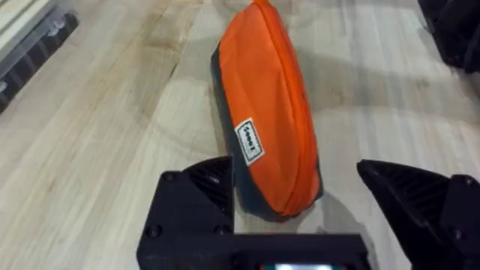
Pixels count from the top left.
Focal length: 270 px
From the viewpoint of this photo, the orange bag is twenty-two centimetres away.
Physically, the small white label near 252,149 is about three centimetres in length.
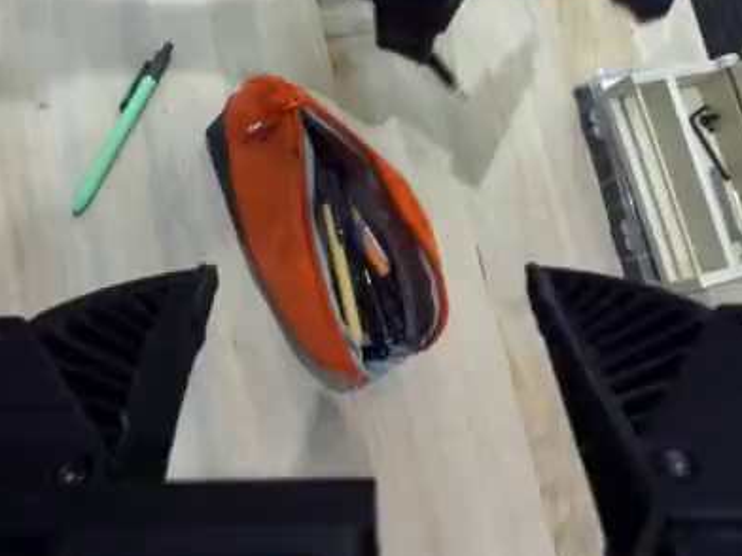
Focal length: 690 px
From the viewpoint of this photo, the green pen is fifty-one centimetres away.
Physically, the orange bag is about twenty-two centimetres in length.
